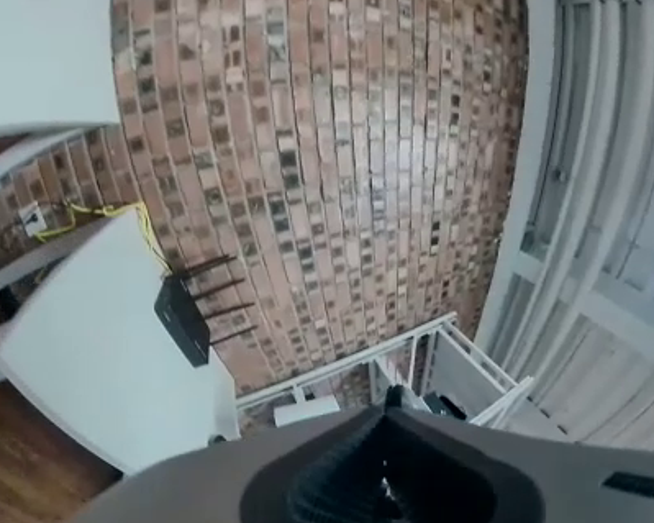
Input: Does the point at (x=435, y=341) fall at a range of less than 800 mm from the camera? Answer yes or no.
Output: no
Input: Given the point at (x=576, y=295) and the point at (x=594, y=123), return the one farther from the camera. Reply in plain English.
Output: My answer is the point at (x=576, y=295).
Input: What's the range from the camera to the point at (x=538, y=209)? Reply in plain English.
Output: About 1728 mm.
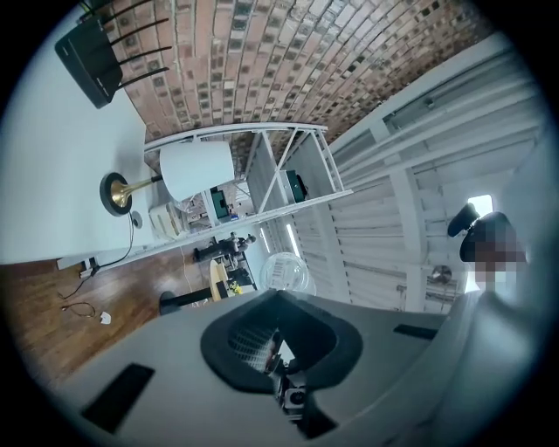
Input: Does the point at (x=369, y=232) fall at a range of less than 4000 mm from the camera? Answer yes or no.
Output: yes
Input: Given the point at (x=300, y=217) and the point at (x=217, y=172), return the one farther from the camera. Reply in plain English.
Output: My answer is the point at (x=300, y=217).
Input: What's the range from the camera to the point at (x=315, y=175)? Reply in plain English.
Output: About 1274 mm.
